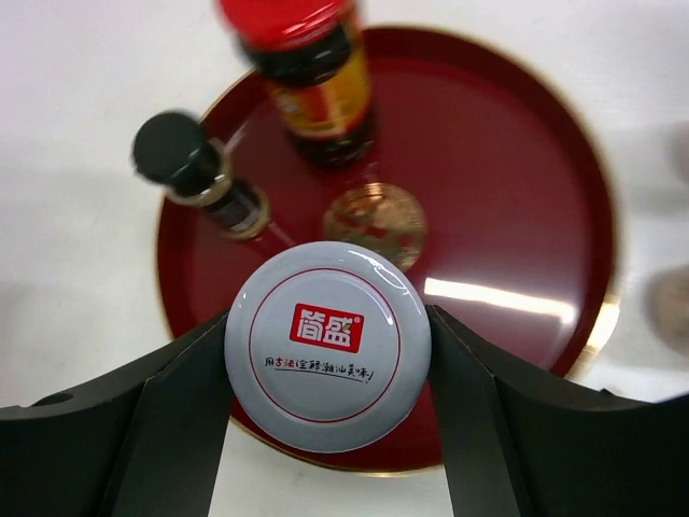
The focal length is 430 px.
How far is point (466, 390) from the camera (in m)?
0.093
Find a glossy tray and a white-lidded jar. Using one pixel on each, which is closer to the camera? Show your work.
Glossy tray: pixel (517, 162), depth ≈ 29.1 cm
White-lidded jar: pixel (328, 361), depth ≈ 11.7 cm
Comparison: 11.7 < 29.1
Answer: white-lidded jar
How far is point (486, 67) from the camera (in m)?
0.299
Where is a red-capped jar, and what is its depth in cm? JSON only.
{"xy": [313, 65], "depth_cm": 20.1}
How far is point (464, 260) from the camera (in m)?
0.281
